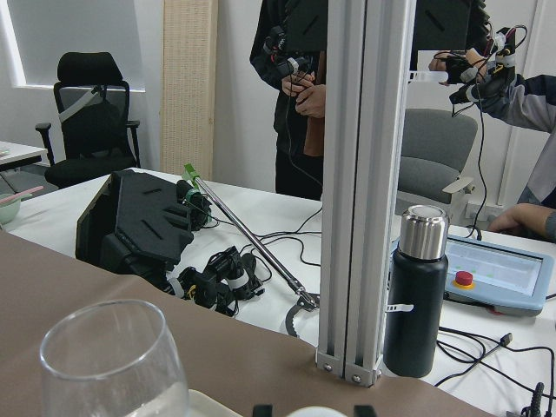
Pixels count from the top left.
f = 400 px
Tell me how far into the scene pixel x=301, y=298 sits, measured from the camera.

It's about 721 mm away.

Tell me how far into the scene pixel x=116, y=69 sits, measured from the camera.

It's about 2873 mm away.

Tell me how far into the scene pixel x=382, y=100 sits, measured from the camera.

It's about 317 mm away.

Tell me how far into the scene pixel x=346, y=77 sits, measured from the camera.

It's about 325 mm away.

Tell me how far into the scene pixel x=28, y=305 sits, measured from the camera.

It's about 574 mm away.

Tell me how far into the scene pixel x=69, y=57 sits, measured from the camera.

It's about 2742 mm away.

